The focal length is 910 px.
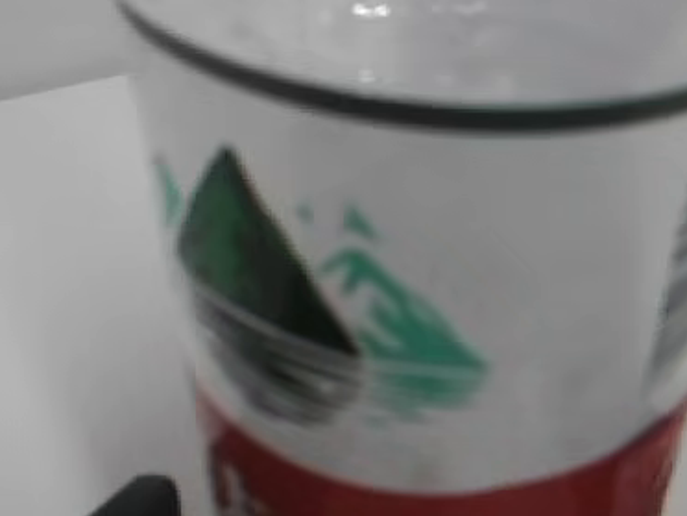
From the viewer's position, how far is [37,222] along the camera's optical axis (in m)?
0.26

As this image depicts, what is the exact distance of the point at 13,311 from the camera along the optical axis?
0.23 m

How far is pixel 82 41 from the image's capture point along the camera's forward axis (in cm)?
34.1

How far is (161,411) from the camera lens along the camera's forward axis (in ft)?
0.65

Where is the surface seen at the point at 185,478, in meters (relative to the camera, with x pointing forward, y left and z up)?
(0.183, 0.031, -0.044)

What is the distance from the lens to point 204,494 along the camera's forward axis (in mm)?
180

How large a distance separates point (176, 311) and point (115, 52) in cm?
15.7

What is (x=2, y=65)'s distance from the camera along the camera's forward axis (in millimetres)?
332

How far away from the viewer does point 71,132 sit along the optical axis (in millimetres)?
308

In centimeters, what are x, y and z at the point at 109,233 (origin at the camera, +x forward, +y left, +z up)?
(25.8, 6.3, 0.6)

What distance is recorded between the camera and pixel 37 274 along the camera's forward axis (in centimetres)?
24.2

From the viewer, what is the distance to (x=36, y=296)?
0.770 feet

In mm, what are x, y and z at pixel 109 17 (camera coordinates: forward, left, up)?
(342, 83, 86)
